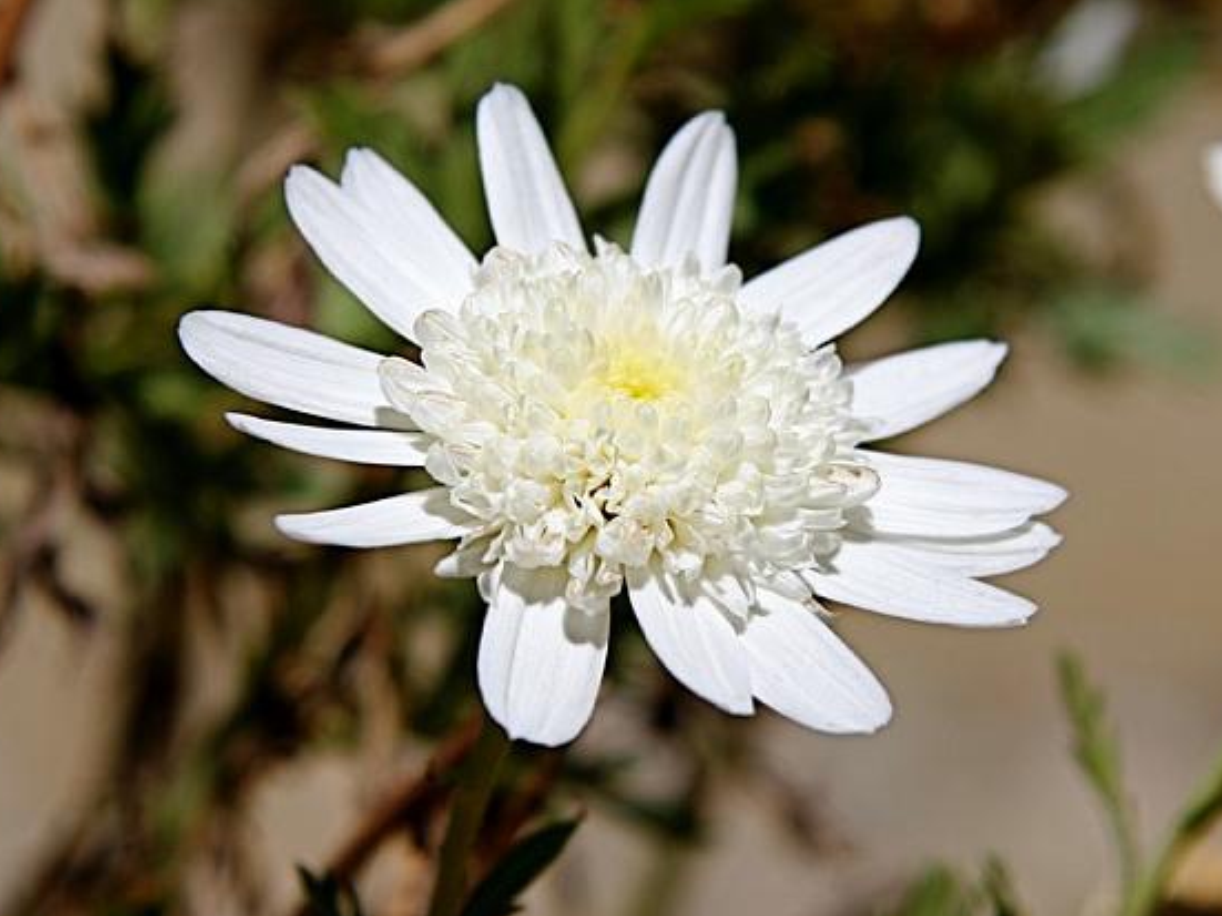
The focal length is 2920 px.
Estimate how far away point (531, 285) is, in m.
0.136
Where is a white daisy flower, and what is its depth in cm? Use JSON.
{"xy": [637, 433], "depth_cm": 13.1}
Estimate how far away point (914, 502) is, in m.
0.138
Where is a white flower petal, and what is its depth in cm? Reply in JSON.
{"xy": [289, 367], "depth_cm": 13.3}
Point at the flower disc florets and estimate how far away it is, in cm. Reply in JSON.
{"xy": [630, 429], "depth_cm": 13.1}
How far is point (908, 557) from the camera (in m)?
0.135
